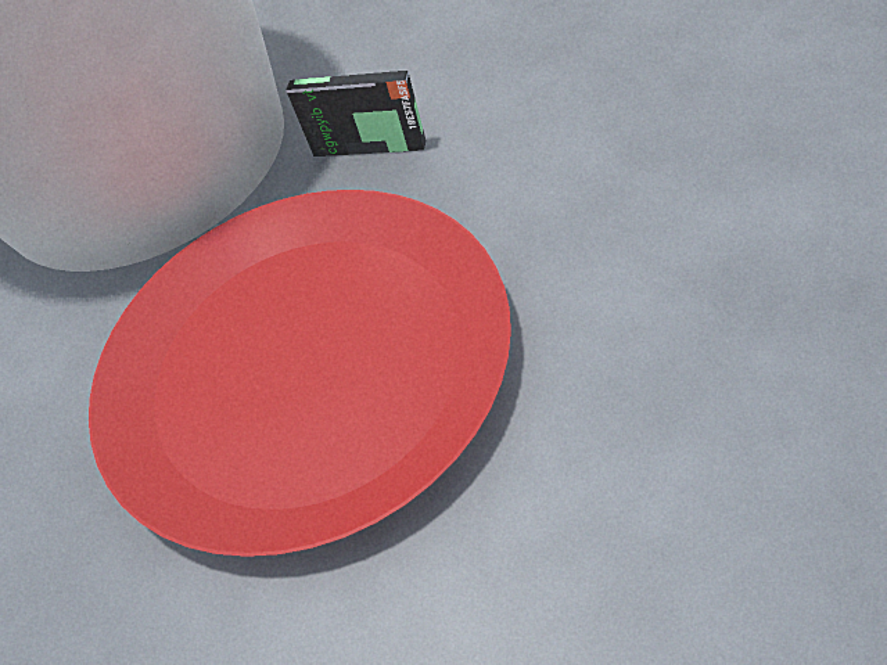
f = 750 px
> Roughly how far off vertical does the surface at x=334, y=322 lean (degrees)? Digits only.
90
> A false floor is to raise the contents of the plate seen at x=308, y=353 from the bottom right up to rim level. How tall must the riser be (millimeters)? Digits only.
13
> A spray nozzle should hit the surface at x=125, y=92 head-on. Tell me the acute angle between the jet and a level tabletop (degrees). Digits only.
6
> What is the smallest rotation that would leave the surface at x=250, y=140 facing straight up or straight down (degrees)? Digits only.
83
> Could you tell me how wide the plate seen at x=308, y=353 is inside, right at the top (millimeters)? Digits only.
178
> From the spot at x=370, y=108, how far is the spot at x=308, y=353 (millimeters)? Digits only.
134
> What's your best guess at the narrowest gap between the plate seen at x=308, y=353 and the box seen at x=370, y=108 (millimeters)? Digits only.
44
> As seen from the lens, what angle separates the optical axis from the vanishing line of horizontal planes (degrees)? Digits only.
53
